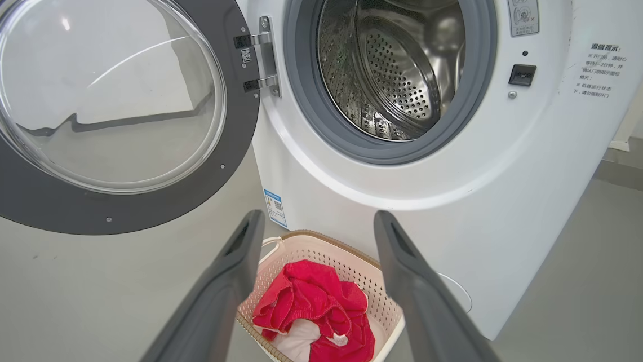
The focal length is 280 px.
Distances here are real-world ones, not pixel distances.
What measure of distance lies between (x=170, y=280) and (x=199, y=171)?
339 millimetres

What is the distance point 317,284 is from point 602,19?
47.5 centimetres

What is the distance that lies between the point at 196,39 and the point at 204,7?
0.04 m

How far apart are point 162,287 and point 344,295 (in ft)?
1.41

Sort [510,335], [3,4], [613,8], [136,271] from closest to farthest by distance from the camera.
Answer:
[613,8], [3,4], [510,335], [136,271]

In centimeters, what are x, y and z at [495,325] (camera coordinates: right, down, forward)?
(27.3, 22.7, 44.9)

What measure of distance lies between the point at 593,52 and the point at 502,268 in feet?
0.92

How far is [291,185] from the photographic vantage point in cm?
61.8

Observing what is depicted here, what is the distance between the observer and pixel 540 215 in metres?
0.33

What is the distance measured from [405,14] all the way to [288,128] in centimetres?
37.0

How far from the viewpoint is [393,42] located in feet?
2.16

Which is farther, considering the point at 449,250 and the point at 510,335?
the point at 510,335

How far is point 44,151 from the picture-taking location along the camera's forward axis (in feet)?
1.06

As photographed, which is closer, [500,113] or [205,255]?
[500,113]

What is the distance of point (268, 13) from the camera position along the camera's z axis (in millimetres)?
439

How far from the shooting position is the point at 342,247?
20.80 inches

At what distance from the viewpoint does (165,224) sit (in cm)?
81.3

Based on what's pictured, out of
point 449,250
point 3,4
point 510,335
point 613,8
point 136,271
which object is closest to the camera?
point 613,8

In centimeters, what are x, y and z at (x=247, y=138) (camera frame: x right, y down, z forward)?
(-13.8, -7.8, 50.6)

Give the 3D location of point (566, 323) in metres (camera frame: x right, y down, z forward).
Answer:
(0.441, 0.257, 0.509)

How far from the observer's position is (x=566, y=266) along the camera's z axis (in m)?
0.61

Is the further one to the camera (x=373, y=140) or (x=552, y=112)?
(x=373, y=140)

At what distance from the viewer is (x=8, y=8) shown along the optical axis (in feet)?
0.83
